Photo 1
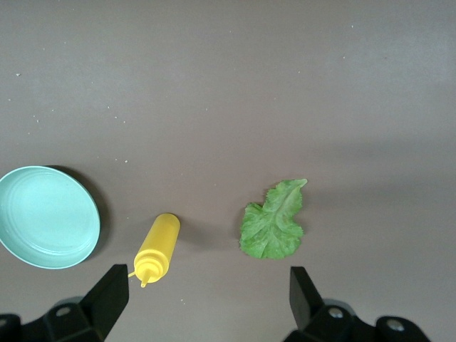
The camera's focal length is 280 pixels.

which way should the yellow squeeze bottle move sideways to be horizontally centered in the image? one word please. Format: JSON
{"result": "right"}
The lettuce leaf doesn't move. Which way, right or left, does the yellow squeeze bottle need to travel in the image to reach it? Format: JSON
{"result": "right"}
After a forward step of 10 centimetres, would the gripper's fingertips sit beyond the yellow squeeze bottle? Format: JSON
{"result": false}
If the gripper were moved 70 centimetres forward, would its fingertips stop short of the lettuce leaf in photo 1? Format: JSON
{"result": false}
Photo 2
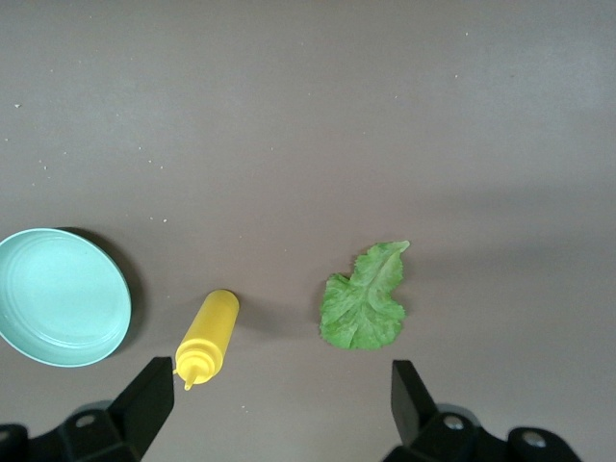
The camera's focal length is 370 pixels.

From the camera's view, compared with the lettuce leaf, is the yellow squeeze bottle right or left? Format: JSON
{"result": "left"}
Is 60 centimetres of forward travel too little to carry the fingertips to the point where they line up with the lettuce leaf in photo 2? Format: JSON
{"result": false}
